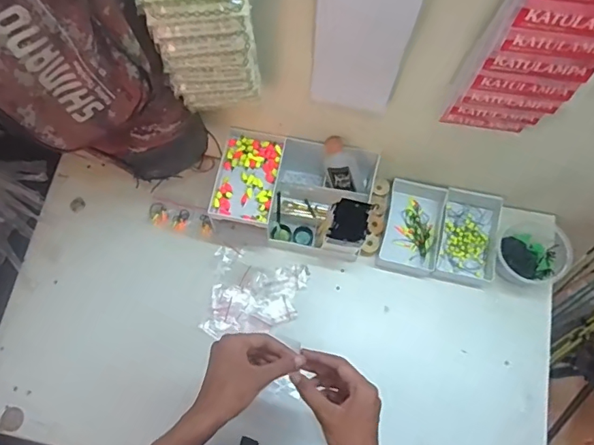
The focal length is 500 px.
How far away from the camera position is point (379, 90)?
610mm

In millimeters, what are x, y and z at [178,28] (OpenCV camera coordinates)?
(-114, -185, 479)

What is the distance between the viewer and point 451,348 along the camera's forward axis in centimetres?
75.7

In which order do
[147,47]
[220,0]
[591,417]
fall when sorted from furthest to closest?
1. [591,417]
2. [147,47]
3. [220,0]

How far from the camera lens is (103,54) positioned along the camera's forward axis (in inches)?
18.75

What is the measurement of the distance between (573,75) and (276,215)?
16.42 inches

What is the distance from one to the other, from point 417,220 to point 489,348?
21.9 centimetres

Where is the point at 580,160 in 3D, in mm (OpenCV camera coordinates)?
(364, -78, 693)

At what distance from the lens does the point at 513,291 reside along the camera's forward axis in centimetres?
76.4

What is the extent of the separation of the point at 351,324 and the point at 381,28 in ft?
1.410

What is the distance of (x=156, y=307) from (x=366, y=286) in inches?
12.91

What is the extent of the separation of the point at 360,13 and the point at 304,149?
1.104 feet

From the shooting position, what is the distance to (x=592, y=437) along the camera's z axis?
3.831 ft

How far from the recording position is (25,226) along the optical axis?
30.63 inches

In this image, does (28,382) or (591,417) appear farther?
(591,417)

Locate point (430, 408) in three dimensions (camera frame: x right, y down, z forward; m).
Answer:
(0.192, 0.270, 0.732)

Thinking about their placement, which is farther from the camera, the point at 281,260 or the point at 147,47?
the point at 281,260

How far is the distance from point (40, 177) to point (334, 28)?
544mm

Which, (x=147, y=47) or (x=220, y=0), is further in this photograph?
(x=147, y=47)

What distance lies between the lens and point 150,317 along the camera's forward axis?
0.750m

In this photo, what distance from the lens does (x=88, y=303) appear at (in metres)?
0.751

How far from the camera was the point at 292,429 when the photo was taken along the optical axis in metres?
0.699

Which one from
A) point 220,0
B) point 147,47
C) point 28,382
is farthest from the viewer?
point 28,382
